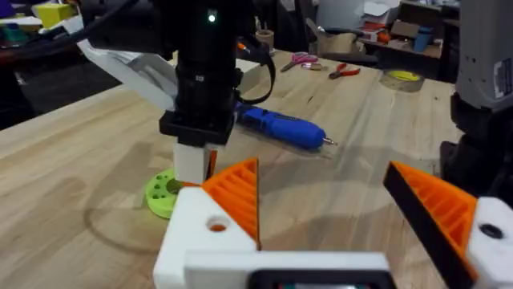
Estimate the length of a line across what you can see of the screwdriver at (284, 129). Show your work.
True size ≈ 4.4 cm
Endpoints: (281, 140), (289, 116)
Apparent size = sqrt((289 - 281)^2 + (140 - 116)^2) = 25 px
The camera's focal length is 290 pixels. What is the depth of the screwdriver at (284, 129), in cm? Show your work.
Distance from the camera = focal length * true size / apparent size = 290 * 4.4 / 25 = 51.0 cm
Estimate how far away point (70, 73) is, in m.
3.10
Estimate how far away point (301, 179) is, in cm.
44.5
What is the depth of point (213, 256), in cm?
10.5
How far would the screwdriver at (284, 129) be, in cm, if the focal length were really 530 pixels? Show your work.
Distance from the camera = focal length * true size / apparent size = 530 * 4.4 / 25 = 93.3 cm
